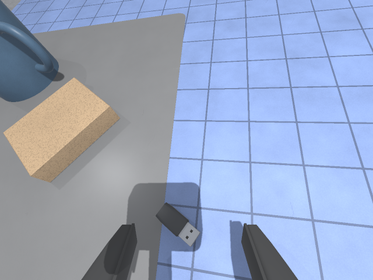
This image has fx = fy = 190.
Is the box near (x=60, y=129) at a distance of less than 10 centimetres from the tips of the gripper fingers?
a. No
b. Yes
a
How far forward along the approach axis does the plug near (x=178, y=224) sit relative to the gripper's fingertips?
1.9 centimetres
